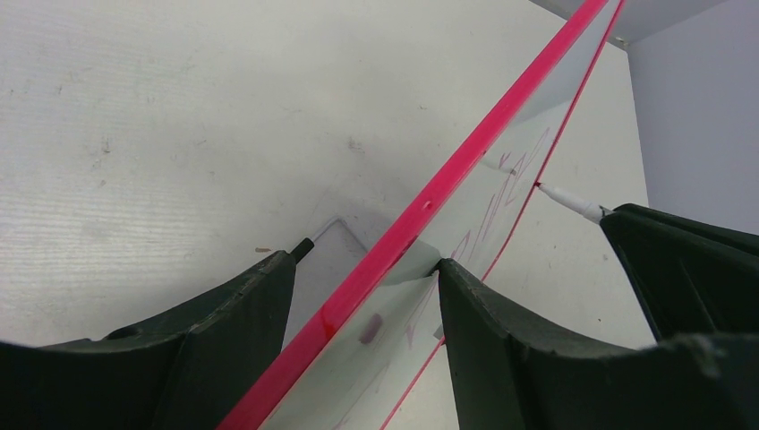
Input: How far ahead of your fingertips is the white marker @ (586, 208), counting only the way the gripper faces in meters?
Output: 0.06 meters.
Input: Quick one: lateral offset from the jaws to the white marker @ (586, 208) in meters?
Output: Right 0.12 meters.
